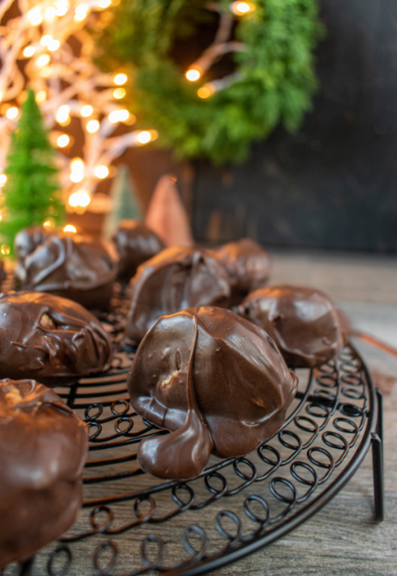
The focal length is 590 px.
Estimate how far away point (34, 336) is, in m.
0.15
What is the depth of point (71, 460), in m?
0.11
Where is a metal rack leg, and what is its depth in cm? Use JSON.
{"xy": [378, 464], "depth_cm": 13.9}
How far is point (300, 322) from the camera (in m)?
0.17
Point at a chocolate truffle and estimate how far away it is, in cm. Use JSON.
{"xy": [207, 389], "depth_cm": 13.1}
